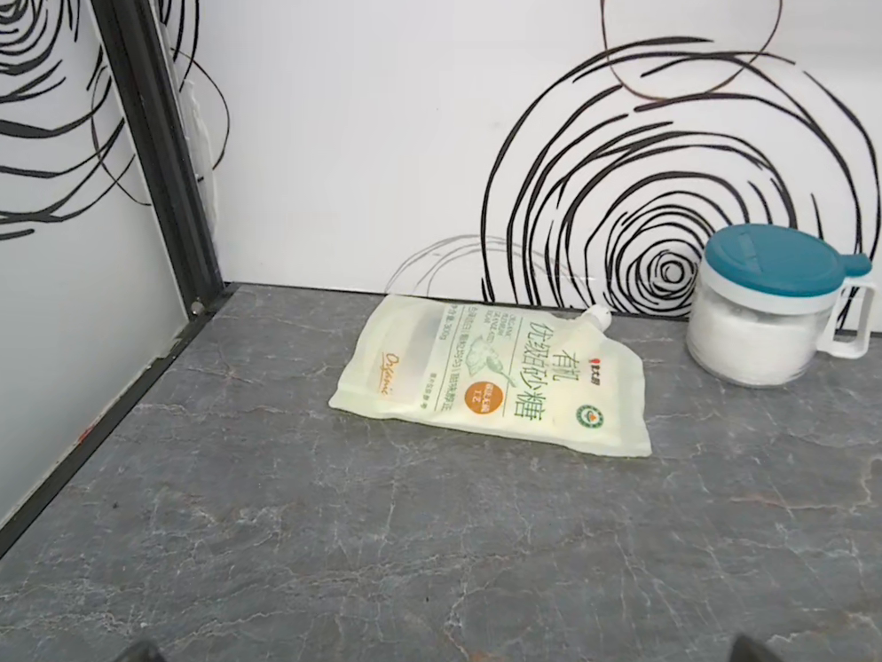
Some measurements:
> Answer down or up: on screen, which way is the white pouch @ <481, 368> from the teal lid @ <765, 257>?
down
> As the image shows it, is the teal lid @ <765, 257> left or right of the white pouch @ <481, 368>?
right
